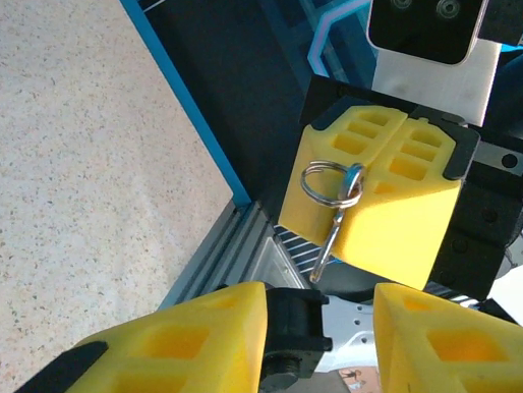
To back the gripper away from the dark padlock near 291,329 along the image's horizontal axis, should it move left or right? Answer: Right.
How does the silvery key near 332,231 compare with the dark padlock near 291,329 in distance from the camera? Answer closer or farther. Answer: Closer.
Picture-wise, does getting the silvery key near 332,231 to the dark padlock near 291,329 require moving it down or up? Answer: Down.
